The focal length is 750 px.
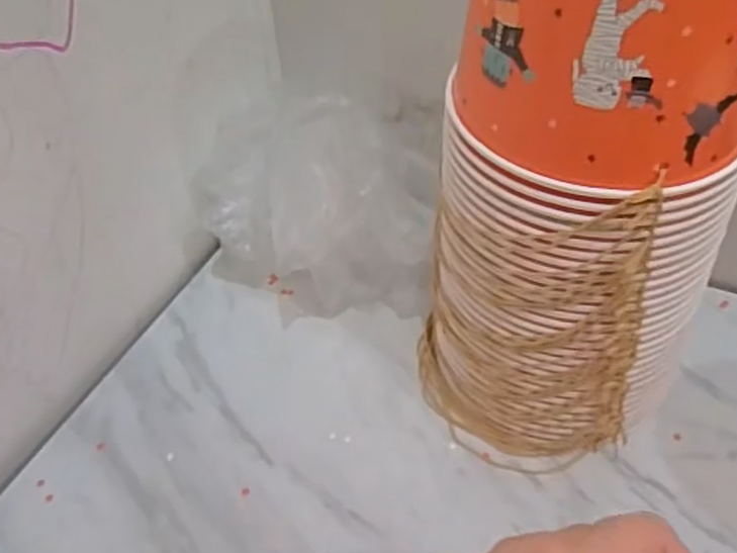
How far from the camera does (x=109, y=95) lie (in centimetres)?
48.8

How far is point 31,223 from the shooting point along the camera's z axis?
466 millimetres

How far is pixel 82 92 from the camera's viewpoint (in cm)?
46.6

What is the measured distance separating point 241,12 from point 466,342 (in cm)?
31.6

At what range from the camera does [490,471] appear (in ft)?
1.671

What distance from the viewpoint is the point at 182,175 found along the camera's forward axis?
0.586 meters

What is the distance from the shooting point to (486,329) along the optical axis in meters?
0.470

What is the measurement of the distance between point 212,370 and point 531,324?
0.253 m

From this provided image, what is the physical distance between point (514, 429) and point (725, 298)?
0.216 metres

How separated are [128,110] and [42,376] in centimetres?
19.6

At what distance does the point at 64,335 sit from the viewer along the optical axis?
530mm

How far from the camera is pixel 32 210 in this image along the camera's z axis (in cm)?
46.3

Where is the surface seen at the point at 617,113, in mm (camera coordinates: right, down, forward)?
(110, -75, 337)

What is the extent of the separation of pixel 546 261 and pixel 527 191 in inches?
1.73

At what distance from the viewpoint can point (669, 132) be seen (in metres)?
0.343

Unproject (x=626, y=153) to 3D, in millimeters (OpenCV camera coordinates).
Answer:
(118, -59, 349)

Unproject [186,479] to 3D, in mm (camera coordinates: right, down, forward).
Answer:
(-123, 132, 511)
